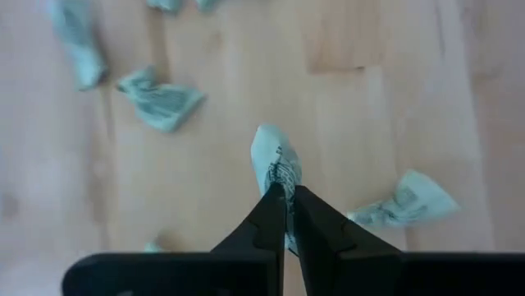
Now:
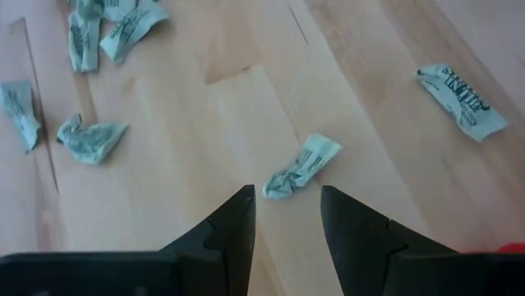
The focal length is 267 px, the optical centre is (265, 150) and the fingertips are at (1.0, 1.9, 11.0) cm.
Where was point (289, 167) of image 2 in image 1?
[383, 202]
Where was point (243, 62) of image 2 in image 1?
[359, 60]
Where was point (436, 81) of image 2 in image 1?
out of view
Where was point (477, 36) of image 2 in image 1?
out of view
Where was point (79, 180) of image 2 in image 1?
[139, 141]
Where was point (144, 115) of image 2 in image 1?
[226, 88]
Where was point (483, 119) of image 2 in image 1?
out of view
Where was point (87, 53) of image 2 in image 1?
out of view
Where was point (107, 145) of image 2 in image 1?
[181, 114]
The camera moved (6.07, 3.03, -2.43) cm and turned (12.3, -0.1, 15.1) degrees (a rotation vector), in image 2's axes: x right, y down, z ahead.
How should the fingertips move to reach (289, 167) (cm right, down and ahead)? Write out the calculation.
Same point in image 1: (383, 202)
Lens distortion: small
Corrected for the turn = (383, 202) rotated by (-12.3, 0.1, -15.1) degrees = (408, 229)
Parallax in x = 408 - 289 = 119 px
Pixels from centre = 408 - 265 = 143 px
Depth = (focal length × move right - pixels from centre × move ahead) / parallax = (267 × 6.07 - 143 × (-2.43)) / 119 = (1620.69 - (-347.49)) / 119 = 1968.18 / 119 = 16.5 cm
Right of the camera = (x - centre x) × depth / focal length = (289 - 265) × 16.5 / 267 = 1.5 cm
Down from the camera = (y - centre y) × depth / focal length = (167 - 150) × 16.5 / 267 = 1.1 cm
Offset = (right, down, depth) - fingertips = (1.5, 1.1, 16.5) - (1.0, 1.9, 11.0) = (0.5, -0.8, 5.5) cm
Between the fingers? no
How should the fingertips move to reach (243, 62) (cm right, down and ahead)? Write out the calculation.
Same point in image 1: (359, 60)
Lens distortion: small
Corrected for the turn = (359, 60) rotated by (-12.3, 0.1, -15.1) degrees = (336, 100)
Parallax in x = 336 - 243 = 93 px
Pixels from centre = 336 - 265 = 71 px
Depth = (focal length × move right - pixels from centre × move ahead) / parallax = (267 × 6.07 - 71 × (-2.43)) / 93 = (1620.69 - (-172.53)) / 93 = 1793.22 / 93 = 19.3 cm
Right of the camera = (x - centre x) × depth / focal length = (243 - 265) × 19.3 / 267 = -1.6 cm
Down from the camera = (y - centre y) × depth / focal length = (62 - 150) × 19.3 / 267 = -6.4 cm
Offset = (right, down, depth) - fingertips = (-1.6, -6.4, 19.3) - (1.0, 1.9, 11.0) = (-2.6, -8.3, 8.3) cm
Between the fingers? no
